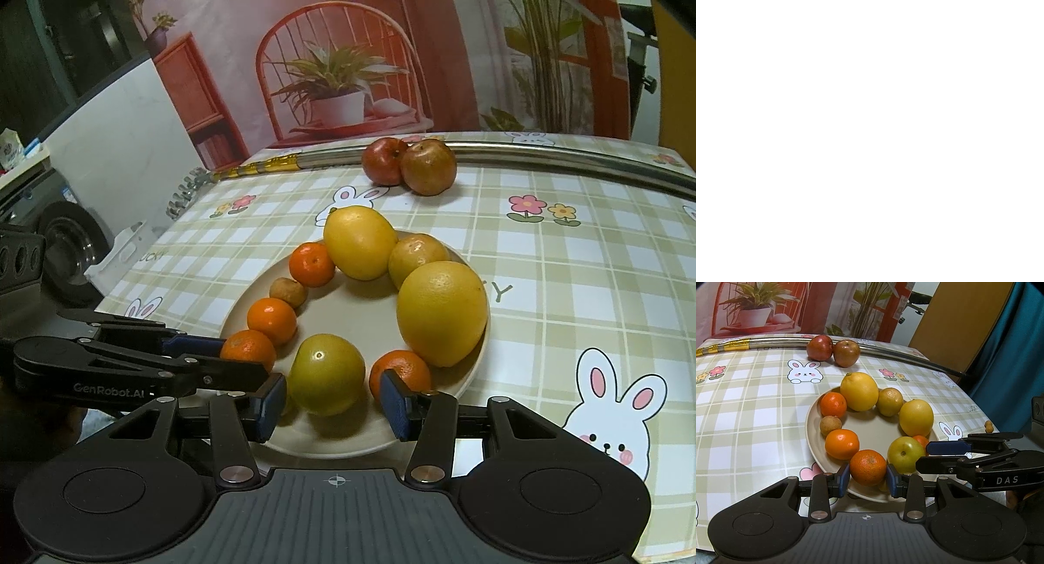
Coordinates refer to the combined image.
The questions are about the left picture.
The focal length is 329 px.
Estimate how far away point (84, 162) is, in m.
1.099
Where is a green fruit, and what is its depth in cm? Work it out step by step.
Position in the image: (326, 373)
Edges: (326, 333), (326, 417)
Apparent size = 417 − 333 = 84 px
True size ≈ 4.0 cm
Distance = focal length × true size ÷ apparent size = 329 × 4.0 ÷ 84 = 15.7 cm
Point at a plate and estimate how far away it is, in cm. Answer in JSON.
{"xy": [348, 440], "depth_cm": 15.9}
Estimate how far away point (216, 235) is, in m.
0.438
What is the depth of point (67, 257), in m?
1.117
